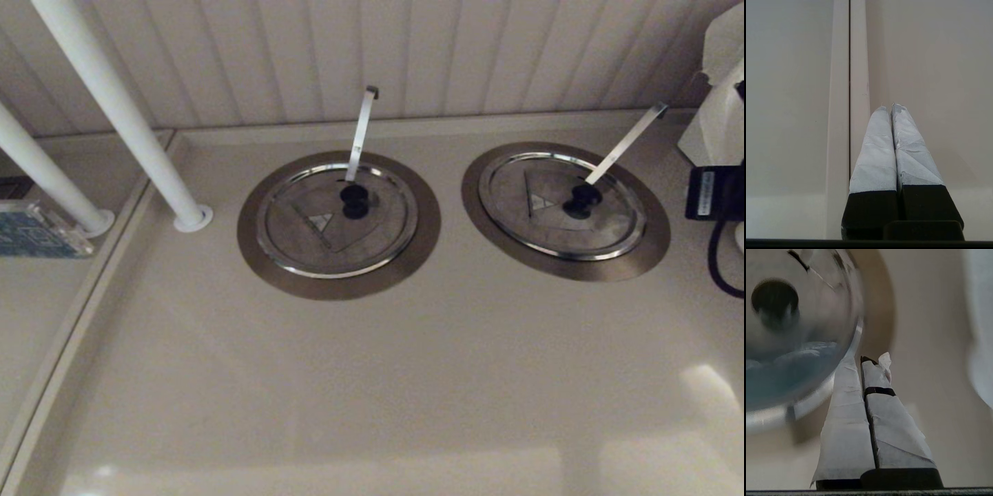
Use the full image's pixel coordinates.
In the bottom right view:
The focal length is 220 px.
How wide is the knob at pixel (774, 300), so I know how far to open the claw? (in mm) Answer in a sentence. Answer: The physical width of the knob at pixel (774, 300) comes out to 48 millimetres.
